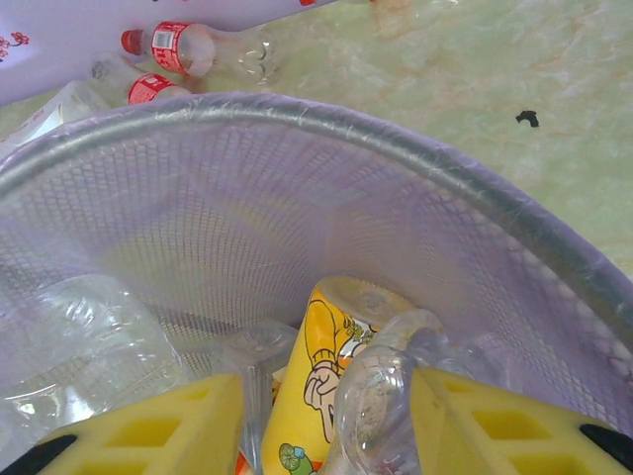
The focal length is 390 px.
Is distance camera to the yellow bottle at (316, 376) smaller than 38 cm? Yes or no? Yes.
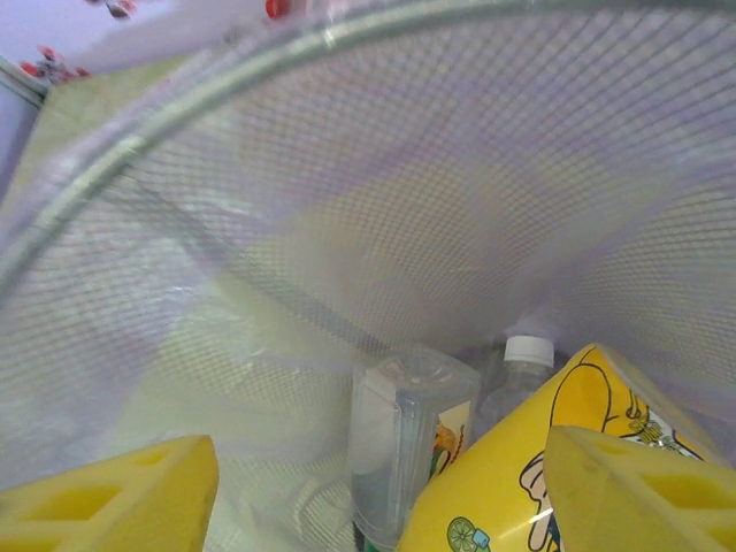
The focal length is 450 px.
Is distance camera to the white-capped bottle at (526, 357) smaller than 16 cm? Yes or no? No.
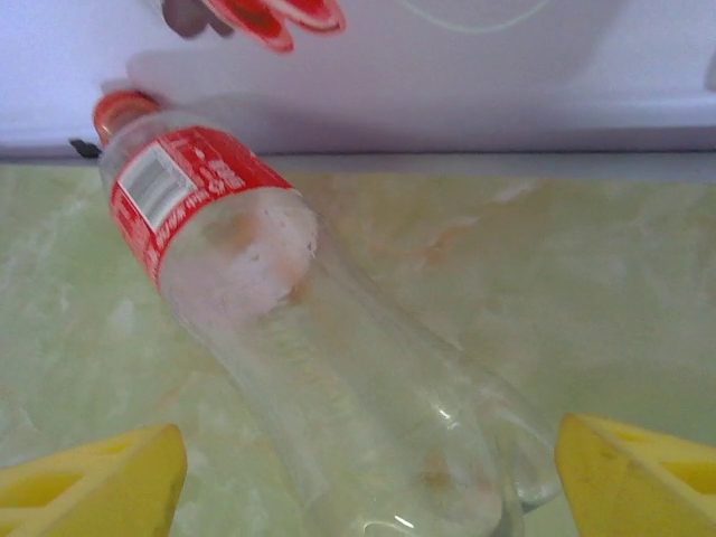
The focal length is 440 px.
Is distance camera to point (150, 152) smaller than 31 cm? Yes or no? Yes.
